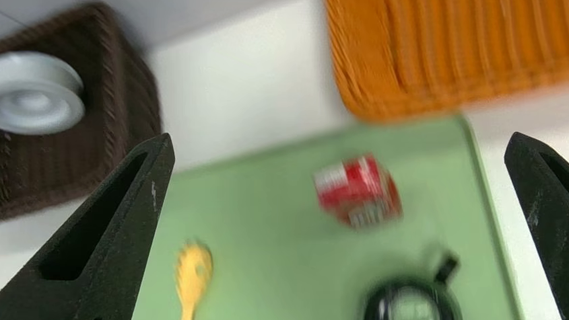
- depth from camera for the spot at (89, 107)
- Somewhere near 551 mm.
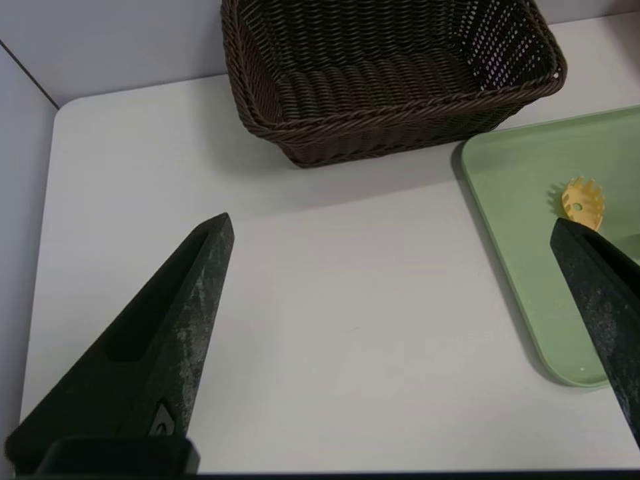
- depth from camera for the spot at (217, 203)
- Somewhere near 449 mm.
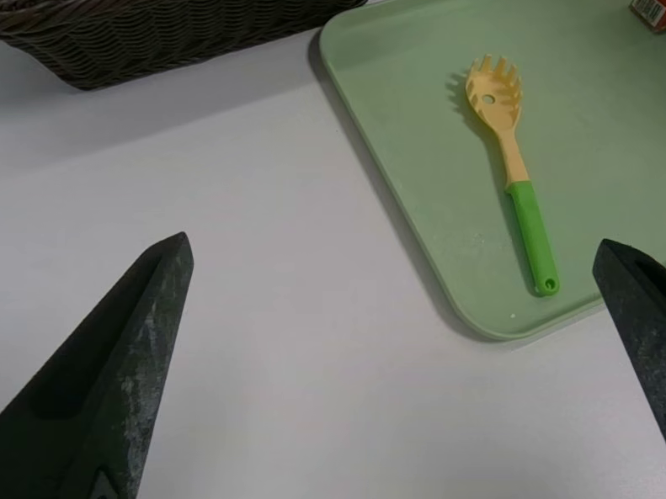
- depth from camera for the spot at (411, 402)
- Somewhere near 303 mm.
